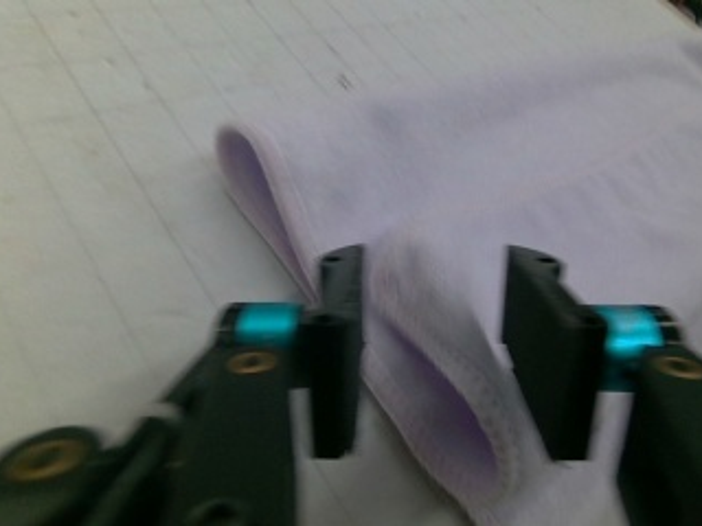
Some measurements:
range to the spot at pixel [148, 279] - 12.5 centimeters
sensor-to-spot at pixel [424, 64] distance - 22.1 centimeters
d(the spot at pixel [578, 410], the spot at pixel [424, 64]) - 18.8 centimeters
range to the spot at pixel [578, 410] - 7.4 centimeters
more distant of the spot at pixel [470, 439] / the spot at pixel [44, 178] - the spot at pixel [44, 178]
